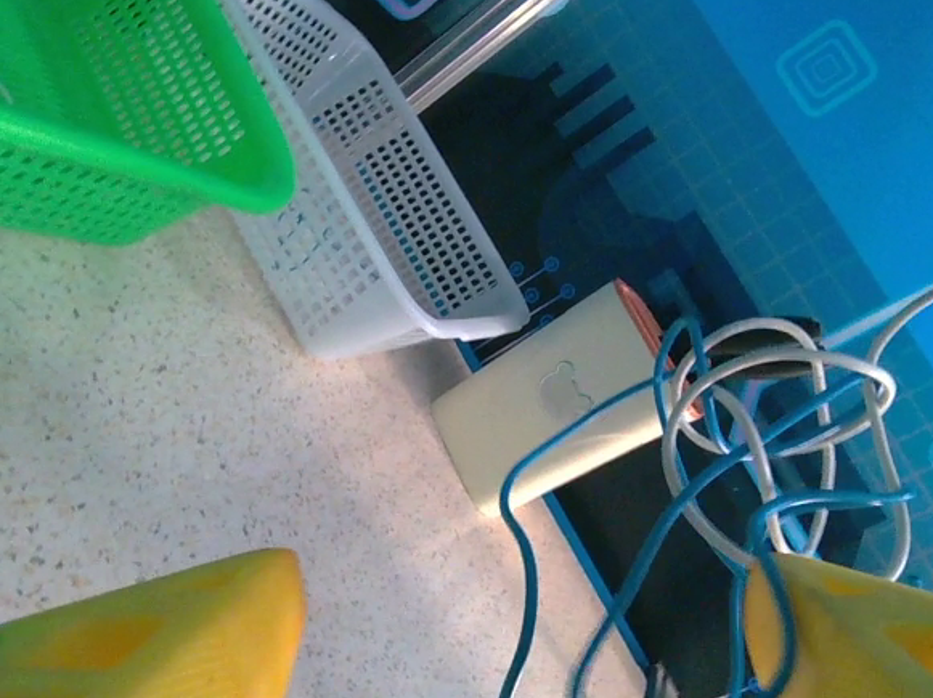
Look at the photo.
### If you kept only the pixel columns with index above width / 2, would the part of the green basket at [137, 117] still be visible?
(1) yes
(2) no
(2) no

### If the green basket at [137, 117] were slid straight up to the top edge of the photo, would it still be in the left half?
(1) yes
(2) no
(1) yes

